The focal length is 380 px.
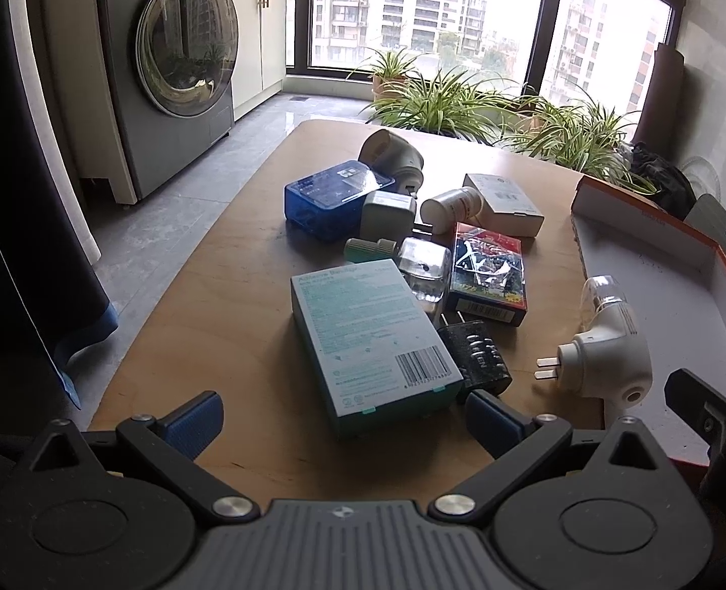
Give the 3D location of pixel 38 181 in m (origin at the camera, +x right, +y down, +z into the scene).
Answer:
(-0.471, -0.174, 0.380)

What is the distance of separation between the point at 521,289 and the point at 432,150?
27.0 centimetres

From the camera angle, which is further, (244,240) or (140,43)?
(140,43)

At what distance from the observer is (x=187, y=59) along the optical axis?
2.869 feet

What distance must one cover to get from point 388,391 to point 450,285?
10.1 centimetres

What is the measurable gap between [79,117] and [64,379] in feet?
2.380

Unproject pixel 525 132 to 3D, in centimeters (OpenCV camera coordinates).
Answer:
(59.8, -59.7, 120.1)

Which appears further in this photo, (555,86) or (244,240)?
(555,86)

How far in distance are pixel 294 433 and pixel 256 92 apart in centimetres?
166.3

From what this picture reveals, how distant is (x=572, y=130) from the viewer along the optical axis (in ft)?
3.607

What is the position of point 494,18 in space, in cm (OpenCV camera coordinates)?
(64.4, -132.6, 137.1)

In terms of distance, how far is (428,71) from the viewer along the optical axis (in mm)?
1622

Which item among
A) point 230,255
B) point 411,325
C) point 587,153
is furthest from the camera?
point 587,153

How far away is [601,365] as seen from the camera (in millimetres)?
186

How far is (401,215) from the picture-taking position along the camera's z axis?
273 mm

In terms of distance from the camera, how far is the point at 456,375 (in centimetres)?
18.6

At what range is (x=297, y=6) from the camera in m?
1.477

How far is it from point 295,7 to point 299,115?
0.676 meters

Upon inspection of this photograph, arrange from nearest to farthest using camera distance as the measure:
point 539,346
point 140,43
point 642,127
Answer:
point 539,346 → point 140,43 → point 642,127

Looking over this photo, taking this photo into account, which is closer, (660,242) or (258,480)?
(258,480)

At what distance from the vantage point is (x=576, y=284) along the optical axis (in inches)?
11.64

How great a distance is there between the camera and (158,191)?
3.337ft

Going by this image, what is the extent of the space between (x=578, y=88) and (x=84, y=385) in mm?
2204
